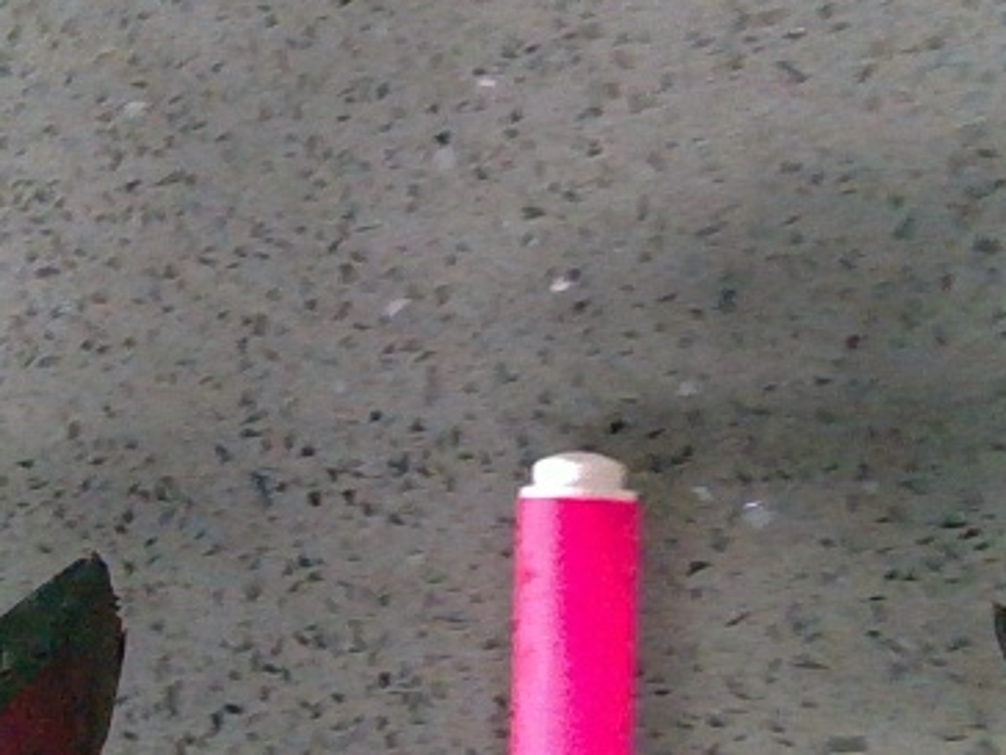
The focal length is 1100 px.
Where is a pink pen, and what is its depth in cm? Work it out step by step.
Pixel: (573, 712)
Opposite edges: (512, 726), (630, 729)
Size in pixels = √((630 - 512)² + (729 - 726)²) = 118 px
True size ≈ 1.5 cm
Distance from the camera = focal length × true size / size in pixels = 1100 × 1.5 / 118 = 14.0 cm
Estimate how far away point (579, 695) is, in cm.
13.5
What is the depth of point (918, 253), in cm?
14.6
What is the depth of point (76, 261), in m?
0.176
